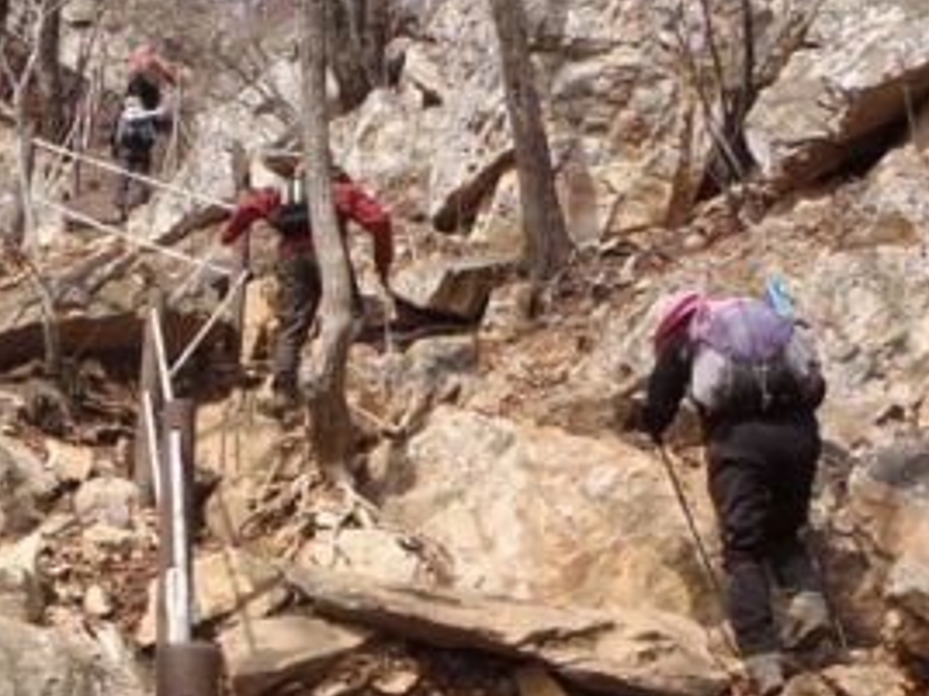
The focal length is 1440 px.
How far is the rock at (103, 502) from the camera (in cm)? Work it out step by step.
Endpoints: (72, 501), (141, 501)
Real size ≈ 35.8 cm
Size in pixels = 141 − 72 = 69 px
Depth = focal length × real size ÷ size in pixels = 1440 × 35.8 ÷ 69 = 747.1 cm
